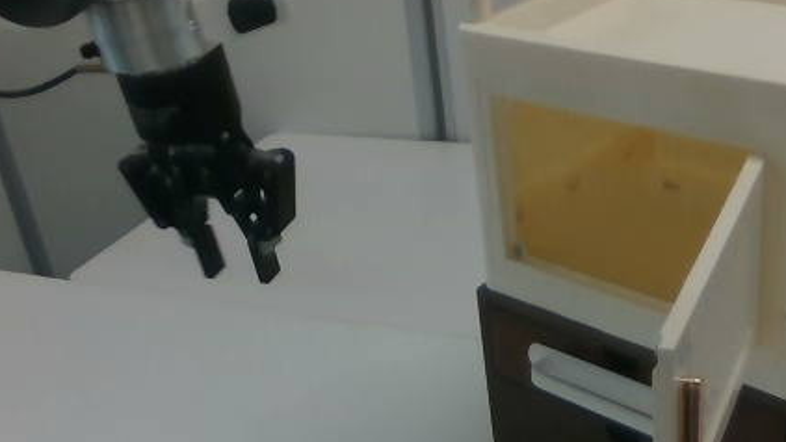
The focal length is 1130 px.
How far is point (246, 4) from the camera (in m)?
0.734
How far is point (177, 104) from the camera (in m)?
0.748
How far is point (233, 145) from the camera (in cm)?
78.0
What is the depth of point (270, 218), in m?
0.803
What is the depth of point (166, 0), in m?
0.706
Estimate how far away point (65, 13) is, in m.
0.652
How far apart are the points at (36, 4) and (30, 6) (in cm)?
0.3
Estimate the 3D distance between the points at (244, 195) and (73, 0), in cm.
20.6
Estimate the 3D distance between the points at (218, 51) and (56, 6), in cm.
14.9
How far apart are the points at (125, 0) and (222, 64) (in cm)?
8.2
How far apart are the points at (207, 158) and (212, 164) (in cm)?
0.7
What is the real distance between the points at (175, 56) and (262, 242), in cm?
15.4
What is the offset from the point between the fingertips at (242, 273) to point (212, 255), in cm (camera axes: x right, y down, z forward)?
-2.3, -1.5, 0.3
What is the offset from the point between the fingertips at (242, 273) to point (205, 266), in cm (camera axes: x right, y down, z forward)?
-2.8, -0.5, -0.3
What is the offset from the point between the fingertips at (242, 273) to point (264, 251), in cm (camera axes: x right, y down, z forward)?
2.2, -1.3, -3.4
